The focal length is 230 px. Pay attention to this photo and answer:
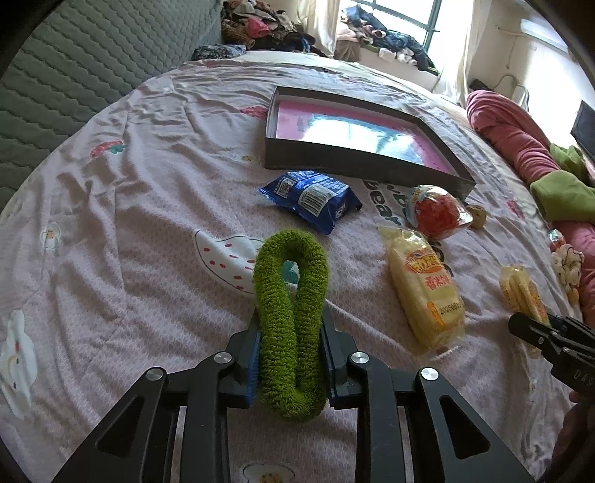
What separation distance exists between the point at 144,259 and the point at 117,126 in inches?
12.84

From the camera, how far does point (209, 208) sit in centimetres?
17.8

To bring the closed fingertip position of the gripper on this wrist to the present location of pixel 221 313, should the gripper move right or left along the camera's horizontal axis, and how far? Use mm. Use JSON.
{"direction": "left", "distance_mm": 43}

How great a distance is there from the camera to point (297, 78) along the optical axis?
18.71 inches

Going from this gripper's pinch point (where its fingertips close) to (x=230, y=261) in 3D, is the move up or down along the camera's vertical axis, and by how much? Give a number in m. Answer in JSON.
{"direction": "up", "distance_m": 0.031}

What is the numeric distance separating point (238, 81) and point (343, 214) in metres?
0.46

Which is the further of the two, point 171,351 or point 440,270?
point 440,270

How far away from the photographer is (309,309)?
0.10 meters

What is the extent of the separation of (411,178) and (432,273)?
165mm

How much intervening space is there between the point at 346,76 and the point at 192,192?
29.61 inches

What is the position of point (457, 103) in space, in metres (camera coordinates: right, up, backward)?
(1.906, 1.773, -1.723)

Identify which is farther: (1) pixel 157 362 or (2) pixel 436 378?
(1) pixel 157 362

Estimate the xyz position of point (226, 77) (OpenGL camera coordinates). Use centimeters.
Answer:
(-17.4, 45.3, -43.9)

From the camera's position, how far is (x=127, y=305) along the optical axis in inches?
4.74

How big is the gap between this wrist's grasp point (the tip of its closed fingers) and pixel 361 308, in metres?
0.05

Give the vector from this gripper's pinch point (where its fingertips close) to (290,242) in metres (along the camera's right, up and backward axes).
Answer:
(-0.001, 0.041, 0.009)

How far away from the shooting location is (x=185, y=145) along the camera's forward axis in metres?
0.24

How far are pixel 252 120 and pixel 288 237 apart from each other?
0.28 meters

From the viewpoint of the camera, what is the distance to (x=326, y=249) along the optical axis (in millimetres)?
172

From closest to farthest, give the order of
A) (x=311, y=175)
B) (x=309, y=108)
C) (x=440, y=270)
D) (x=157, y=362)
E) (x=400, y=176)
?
(x=157, y=362)
(x=440, y=270)
(x=311, y=175)
(x=400, y=176)
(x=309, y=108)

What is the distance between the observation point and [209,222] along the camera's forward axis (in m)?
0.17

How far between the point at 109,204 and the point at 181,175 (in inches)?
3.16

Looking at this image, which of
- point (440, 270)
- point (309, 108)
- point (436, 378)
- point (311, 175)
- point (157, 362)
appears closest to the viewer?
point (436, 378)

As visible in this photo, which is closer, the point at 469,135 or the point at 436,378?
the point at 436,378

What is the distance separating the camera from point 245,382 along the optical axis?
71 millimetres

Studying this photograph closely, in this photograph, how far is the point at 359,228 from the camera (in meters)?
0.20

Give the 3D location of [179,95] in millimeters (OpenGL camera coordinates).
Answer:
(-240, 335, -352)
